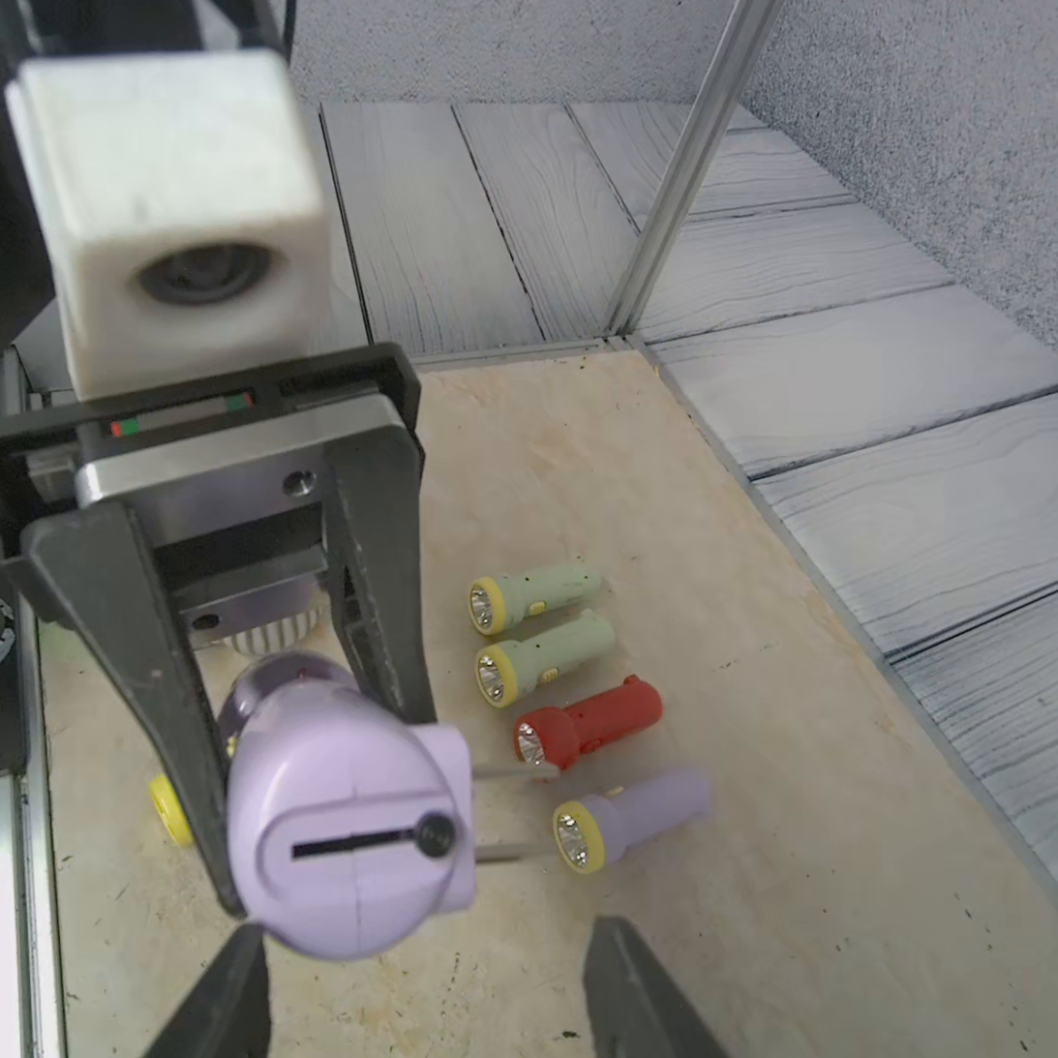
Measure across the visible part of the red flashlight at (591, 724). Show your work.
Physical size ≈ 12.5 cm
Edges: (516, 752), (660, 699)
Size in pixels = √((660 − 516)² + (752 − 699)²) = 153 px
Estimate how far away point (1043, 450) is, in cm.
51.6
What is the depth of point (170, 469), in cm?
14.0
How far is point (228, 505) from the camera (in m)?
0.15
